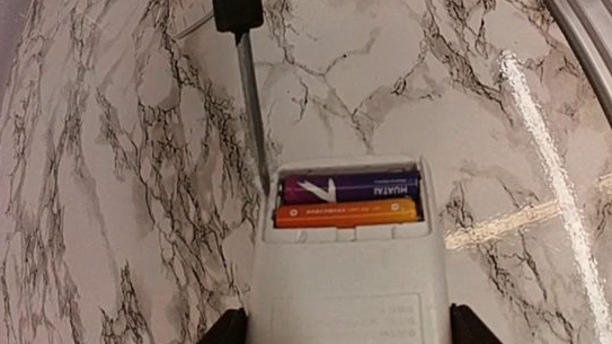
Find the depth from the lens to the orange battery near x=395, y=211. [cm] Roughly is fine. 11
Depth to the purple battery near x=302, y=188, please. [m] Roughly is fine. 0.12
